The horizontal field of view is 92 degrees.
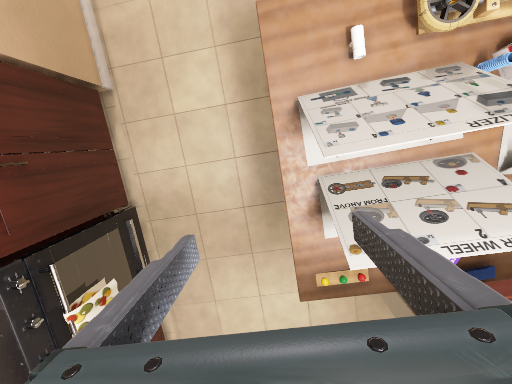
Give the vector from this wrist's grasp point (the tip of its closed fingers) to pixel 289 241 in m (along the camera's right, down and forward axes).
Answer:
(0.212, 0.297, 1.464)

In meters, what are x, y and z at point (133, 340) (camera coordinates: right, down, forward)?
(-0.056, 0.068, 0.113)

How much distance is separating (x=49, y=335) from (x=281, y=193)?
128.2cm

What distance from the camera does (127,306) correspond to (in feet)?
0.383

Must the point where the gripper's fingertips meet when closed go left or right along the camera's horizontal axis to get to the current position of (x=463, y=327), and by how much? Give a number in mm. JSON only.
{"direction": "right", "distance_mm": 38}

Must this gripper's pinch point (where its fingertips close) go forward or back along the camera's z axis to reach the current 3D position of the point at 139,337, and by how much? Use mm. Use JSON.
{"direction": "back", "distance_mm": 87}

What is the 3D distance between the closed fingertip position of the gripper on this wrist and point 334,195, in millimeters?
478

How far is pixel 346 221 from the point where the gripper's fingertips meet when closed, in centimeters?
41.8

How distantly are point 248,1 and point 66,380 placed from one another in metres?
1.749

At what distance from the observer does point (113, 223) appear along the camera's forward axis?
1.386 meters

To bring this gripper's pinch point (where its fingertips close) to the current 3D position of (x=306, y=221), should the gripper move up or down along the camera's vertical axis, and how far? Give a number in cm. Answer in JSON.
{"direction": "down", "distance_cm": 5.2}

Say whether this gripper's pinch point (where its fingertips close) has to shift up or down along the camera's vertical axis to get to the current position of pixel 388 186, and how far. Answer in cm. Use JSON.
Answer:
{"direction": "up", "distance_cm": 5.1}

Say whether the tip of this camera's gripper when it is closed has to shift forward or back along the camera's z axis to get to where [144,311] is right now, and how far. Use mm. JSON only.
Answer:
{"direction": "back", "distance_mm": 81}

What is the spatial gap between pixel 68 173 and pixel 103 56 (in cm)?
80.9

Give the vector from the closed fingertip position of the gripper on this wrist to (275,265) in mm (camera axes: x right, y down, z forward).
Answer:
(121, 471, 1506)

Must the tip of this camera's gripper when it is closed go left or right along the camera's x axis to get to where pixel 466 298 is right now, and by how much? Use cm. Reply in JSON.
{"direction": "right", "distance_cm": 5.8}

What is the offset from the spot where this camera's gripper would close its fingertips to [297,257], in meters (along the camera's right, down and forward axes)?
(0.115, 0.167, 0.565)

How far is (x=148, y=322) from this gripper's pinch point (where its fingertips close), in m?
0.109

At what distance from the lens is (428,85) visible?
22.46 inches

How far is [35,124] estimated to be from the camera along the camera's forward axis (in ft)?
3.380
